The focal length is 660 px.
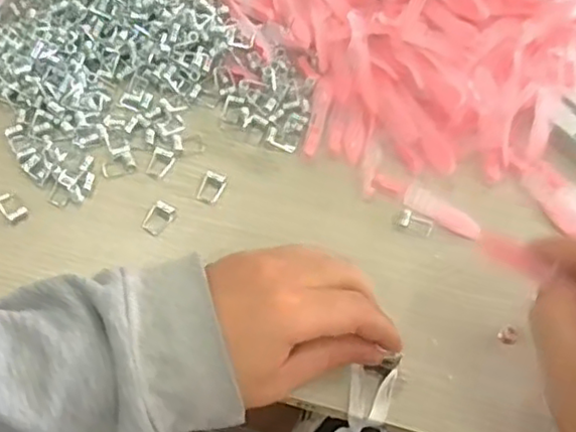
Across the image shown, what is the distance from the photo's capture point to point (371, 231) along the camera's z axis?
0.458 metres

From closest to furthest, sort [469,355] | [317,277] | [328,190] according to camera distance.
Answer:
[317,277] < [469,355] < [328,190]

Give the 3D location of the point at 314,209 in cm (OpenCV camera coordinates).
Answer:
(1.7, -0.3, 46.4)

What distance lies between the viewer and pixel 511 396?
0.402m

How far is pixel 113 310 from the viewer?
0.323 m

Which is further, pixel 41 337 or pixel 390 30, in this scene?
pixel 390 30

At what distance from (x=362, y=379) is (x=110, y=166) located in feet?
0.742

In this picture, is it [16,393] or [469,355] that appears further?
[469,355]

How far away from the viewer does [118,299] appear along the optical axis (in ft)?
1.088

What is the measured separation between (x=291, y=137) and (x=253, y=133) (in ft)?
0.092

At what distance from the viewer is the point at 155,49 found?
51.1cm

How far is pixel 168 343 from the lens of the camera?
32.6 centimetres

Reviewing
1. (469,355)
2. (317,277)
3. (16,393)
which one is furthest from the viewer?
(469,355)

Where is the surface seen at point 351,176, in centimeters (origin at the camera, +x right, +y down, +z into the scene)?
(4.3, -2.6, 47.7)

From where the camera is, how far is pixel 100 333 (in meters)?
0.320

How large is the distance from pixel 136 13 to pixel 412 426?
0.363 m

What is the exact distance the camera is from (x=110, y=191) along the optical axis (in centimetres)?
45.4

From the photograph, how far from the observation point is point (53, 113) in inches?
18.85

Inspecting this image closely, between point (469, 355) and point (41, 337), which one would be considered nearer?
point (41, 337)

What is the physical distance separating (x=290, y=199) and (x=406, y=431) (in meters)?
0.172

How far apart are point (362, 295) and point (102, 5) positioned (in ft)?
1.049

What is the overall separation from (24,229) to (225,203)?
13.8cm

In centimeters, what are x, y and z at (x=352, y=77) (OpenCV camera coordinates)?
(4.5, -10.0, 50.4)
